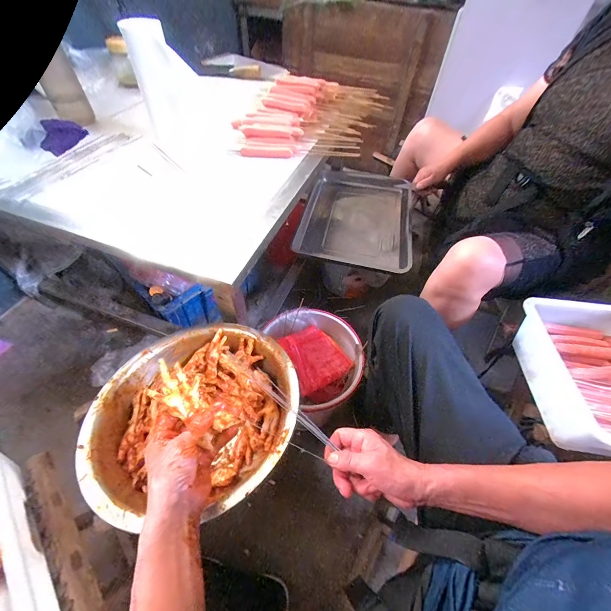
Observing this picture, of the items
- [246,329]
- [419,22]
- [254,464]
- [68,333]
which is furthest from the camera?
[419,22]

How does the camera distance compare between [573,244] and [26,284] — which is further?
[26,284]

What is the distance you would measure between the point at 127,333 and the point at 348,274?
2.424 feet

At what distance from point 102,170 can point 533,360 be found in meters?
0.93

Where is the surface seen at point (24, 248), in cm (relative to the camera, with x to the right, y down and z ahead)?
(-80.4, -16.3, 82.7)

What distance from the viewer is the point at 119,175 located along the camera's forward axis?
0.58m

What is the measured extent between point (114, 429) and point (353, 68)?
166.6cm

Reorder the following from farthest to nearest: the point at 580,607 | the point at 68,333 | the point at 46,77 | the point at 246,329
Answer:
the point at 68,333, the point at 46,77, the point at 246,329, the point at 580,607

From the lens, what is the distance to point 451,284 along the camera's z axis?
1.909 ft

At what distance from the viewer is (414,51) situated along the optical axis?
116.5cm

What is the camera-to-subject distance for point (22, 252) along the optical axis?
0.83 metres

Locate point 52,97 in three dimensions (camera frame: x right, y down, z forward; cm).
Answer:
(-55.0, -45.1, 62.9)

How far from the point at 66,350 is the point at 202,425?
77.8cm

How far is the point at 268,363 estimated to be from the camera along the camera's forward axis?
52.9 cm

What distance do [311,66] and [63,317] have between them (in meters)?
1.53

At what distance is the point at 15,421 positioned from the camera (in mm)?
769

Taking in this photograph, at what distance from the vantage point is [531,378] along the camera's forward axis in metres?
0.56

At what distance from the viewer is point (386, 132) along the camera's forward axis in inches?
52.06

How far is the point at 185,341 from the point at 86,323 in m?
0.62

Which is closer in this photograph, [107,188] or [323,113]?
[107,188]

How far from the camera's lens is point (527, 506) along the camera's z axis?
1.026 feet

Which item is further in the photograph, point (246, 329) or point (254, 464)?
point (246, 329)

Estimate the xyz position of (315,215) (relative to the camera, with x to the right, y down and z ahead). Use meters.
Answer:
(0.032, -0.284, 0.911)
